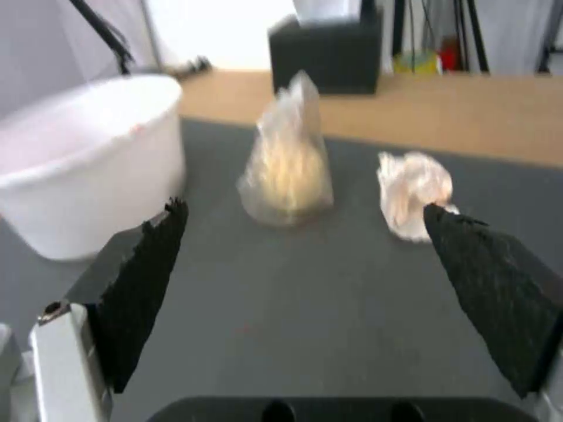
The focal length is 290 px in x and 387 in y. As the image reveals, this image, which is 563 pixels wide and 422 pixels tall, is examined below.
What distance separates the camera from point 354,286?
242 millimetres

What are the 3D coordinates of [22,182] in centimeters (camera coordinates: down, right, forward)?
(-1.8, -22.3, 24.5)

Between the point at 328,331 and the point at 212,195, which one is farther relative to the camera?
the point at 212,195

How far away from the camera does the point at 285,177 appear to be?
29.1 centimetres

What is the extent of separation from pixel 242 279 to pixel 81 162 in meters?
0.163

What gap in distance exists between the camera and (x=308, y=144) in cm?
30.1

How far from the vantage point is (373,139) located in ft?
1.355

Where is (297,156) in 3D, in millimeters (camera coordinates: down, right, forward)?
(-40, 15, 286)

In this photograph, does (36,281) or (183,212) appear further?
(36,281)

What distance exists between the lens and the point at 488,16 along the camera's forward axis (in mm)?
2400

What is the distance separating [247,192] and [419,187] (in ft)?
0.553

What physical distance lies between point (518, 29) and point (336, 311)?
10.049 ft

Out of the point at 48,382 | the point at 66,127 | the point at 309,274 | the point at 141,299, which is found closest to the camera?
the point at 48,382

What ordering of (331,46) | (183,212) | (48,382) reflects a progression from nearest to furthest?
(48,382)
(183,212)
(331,46)

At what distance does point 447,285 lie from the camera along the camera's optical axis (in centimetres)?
23.1

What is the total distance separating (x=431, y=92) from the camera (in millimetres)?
511

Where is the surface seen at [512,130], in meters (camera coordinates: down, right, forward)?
(-0.080, 0.309, 0.381)

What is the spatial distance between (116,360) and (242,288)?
0.185m

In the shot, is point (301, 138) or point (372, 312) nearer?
point (372, 312)

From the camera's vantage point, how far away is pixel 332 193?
32.3cm

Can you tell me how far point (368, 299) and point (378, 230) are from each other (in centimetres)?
7.0

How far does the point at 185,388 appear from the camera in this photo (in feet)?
0.669

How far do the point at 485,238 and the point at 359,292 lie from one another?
15.5 cm
